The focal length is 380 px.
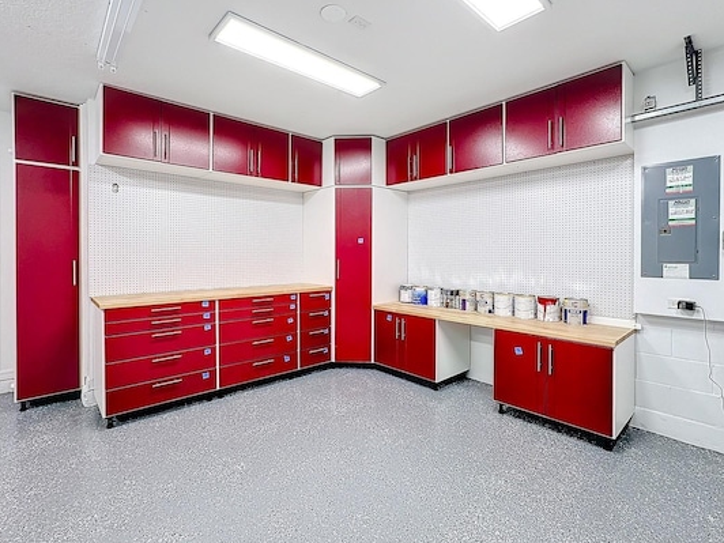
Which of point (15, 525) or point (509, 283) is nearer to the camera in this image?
point (15, 525)

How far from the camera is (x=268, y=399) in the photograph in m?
3.54

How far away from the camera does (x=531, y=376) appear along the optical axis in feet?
10.0

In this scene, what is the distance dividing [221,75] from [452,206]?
2.69 meters

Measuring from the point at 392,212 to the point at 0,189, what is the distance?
13.2 feet

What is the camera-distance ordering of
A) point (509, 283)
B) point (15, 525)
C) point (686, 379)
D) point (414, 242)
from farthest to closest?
point (414, 242)
point (509, 283)
point (686, 379)
point (15, 525)

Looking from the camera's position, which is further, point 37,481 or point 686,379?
point 686,379

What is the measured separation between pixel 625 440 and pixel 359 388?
2180mm

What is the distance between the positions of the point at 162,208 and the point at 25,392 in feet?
6.49

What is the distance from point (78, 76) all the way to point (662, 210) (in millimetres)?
4568

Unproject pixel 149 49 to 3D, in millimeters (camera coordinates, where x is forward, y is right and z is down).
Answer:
(2469, -1446, -1507)

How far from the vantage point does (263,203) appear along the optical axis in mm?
4524

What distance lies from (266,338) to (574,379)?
2.74m

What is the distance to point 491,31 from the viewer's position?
2289 millimetres

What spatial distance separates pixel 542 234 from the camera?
3603 mm

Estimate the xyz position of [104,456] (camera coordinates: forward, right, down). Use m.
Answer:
(2.55, -1.71, 1.22)

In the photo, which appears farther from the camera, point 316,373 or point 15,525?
point 316,373

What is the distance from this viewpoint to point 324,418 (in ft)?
10.3

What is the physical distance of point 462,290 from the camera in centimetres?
419

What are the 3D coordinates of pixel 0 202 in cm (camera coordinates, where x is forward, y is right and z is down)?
(361, -354, -68)

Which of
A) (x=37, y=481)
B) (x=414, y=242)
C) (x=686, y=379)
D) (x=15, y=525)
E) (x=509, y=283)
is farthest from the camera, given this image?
(x=414, y=242)

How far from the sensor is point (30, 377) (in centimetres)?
333

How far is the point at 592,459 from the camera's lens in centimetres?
259
